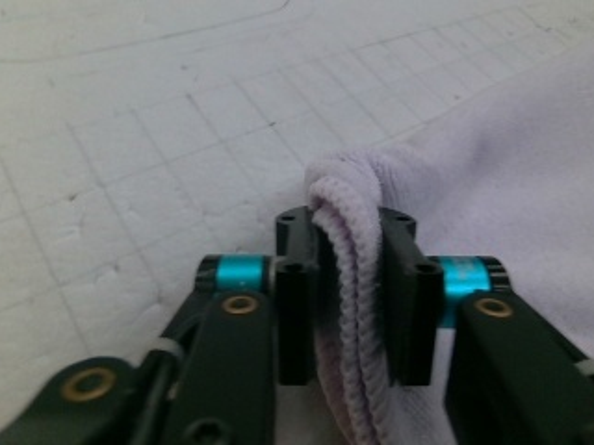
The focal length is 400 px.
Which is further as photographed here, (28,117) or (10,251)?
(28,117)

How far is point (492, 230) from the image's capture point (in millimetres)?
139

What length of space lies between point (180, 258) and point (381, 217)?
2.13 inches

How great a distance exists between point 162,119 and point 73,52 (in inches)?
1.69

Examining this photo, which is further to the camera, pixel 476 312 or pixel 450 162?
pixel 450 162

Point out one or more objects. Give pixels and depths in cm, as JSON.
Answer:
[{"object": "towel", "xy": [559, 186], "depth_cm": 16.4}]

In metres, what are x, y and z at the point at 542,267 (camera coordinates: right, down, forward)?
(0.079, 0.015, 0.128)

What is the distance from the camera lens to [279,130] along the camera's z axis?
0.14 metres

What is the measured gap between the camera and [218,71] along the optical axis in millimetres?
153

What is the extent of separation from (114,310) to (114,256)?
0.048ft

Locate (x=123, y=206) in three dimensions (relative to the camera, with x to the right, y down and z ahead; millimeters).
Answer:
(-49, -4, 114)

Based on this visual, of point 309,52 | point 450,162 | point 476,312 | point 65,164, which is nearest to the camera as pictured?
point 476,312

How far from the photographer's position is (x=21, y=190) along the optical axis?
110mm

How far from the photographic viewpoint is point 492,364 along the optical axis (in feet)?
0.19

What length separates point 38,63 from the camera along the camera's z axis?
0.14 metres

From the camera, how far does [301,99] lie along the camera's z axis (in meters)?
0.15

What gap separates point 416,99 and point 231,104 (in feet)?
0.26

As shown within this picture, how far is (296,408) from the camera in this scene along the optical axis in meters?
0.08
